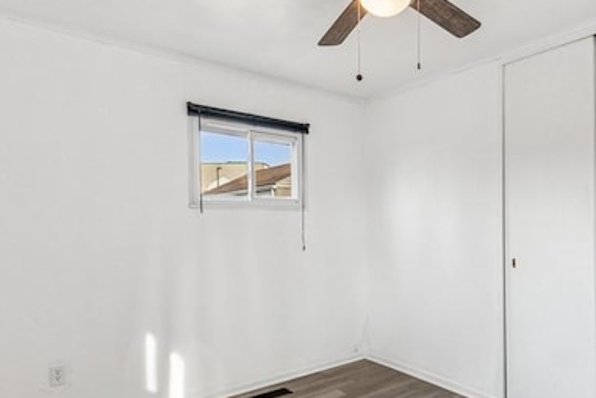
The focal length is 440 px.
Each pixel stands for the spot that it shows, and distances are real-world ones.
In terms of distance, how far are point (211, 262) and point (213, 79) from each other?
135 centimetres

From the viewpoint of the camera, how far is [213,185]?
3.40m

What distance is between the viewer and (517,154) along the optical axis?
285cm

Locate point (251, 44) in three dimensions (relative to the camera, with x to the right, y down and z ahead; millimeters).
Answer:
(-283, -1001, 3014)

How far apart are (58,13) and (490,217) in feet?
9.61

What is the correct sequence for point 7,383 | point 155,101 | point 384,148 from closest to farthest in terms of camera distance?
point 7,383 < point 155,101 < point 384,148

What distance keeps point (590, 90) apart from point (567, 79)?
0.17m

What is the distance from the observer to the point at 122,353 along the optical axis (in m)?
2.95

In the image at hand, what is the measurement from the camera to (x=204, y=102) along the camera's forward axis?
3.36 m

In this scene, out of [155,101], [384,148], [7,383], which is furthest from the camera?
[384,148]

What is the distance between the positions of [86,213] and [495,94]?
2.81 meters

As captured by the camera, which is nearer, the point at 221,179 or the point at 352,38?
the point at 352,38

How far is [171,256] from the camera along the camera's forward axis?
3164 millimetres

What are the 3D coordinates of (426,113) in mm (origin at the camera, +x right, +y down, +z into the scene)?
(1078, -703, 3563)

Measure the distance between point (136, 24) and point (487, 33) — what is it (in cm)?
211

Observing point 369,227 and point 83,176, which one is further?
point 369,227

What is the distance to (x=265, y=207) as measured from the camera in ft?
11.8

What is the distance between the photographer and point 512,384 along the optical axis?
279 centimetres

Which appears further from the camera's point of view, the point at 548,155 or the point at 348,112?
the point at 348,112

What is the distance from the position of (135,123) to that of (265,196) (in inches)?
42.4

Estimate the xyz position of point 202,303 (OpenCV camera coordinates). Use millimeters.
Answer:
(-668, 761, 3252)

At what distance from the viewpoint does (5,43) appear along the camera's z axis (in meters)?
2.76

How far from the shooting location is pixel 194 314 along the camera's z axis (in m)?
3.22
